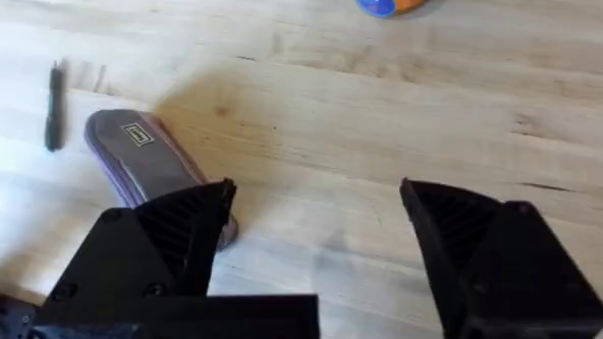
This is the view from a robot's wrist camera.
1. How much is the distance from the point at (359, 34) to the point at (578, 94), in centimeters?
Roughly 27.9 cm.
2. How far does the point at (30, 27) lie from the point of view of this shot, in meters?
Roughly 0.604 m.
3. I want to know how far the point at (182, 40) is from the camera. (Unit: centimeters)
Roughly 54.9 cm.
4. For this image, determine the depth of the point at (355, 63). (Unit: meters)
Roughly 0.493 m.
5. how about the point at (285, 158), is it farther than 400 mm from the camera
Yes.
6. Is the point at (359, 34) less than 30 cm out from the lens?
No.
